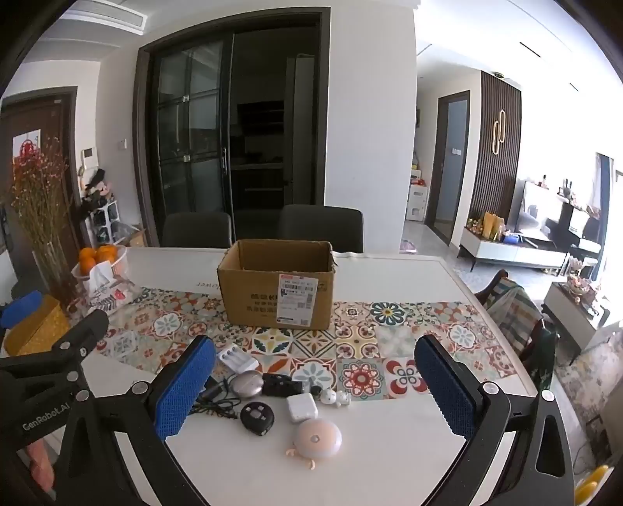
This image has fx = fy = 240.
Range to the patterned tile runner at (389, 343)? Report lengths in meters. 0.501m
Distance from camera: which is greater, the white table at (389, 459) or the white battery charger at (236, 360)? The white battery charger
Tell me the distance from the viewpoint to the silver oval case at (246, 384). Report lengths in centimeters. 36.8cm
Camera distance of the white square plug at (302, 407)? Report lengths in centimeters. 33.7cm
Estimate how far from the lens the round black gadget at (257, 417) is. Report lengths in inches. 12.4in
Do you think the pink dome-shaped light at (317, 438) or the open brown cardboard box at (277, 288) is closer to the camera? The pink dome-shaped light
